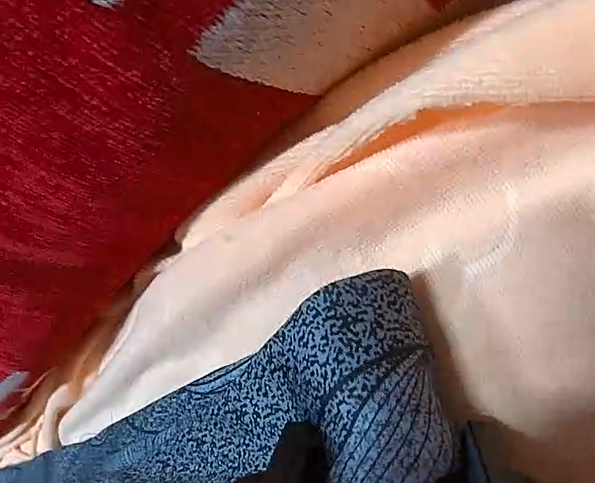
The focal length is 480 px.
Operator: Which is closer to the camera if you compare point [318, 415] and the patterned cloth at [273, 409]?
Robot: Point [318, 415]
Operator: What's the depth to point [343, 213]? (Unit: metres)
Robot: 0.149 metres
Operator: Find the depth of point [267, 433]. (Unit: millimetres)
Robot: 144 millimetres
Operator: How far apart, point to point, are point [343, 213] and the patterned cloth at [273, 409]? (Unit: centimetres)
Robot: 6.4 centimetres
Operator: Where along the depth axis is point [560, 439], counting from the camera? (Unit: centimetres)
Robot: 10.0 centimetres
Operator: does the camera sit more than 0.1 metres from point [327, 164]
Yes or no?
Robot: Yes
